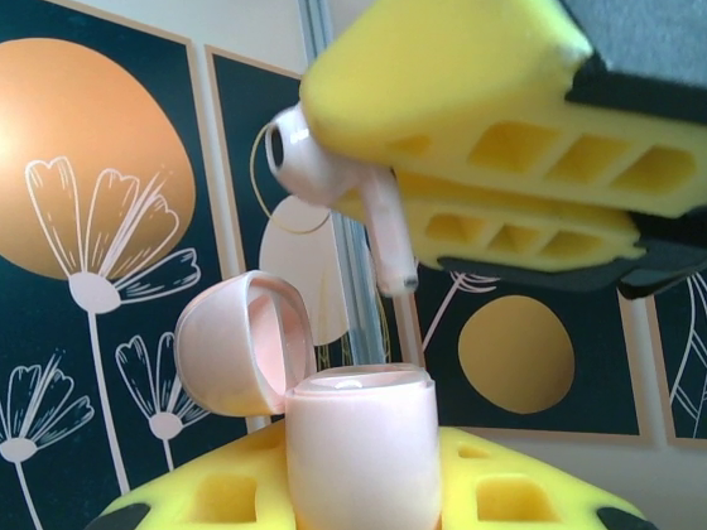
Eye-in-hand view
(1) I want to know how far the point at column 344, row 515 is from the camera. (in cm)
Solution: 6.8 cm.
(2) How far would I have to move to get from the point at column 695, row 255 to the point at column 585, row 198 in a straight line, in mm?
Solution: Straight line: 34 mm.
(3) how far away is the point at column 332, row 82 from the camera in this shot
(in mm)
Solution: I'd estimate 73 mm.
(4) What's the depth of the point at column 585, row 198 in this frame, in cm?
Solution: It's roughly 8.1 cm from the lens.
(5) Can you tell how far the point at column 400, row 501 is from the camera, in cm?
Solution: 6.8 cm or so.
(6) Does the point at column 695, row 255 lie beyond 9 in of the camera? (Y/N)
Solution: N
